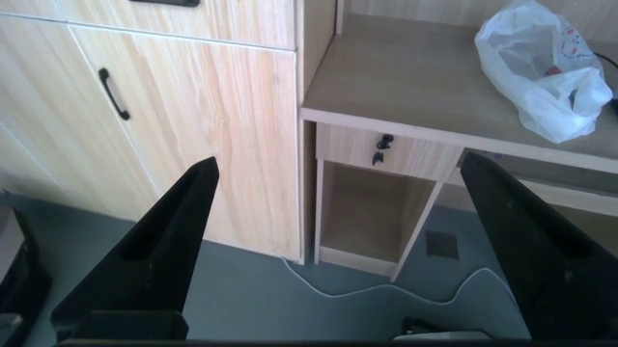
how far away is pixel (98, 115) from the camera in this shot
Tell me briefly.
From the viewpoint of this photo, pixel (98, 115) is 750 mm away.

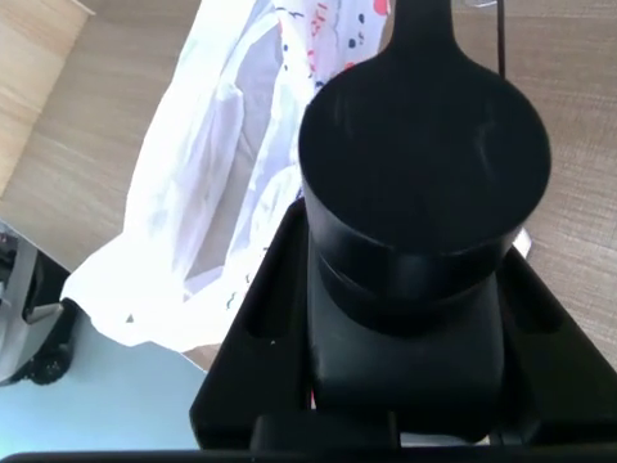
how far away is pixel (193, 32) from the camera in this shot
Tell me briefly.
From the viewpoint of this photo, pixel (193, 32) is 430 mm away.

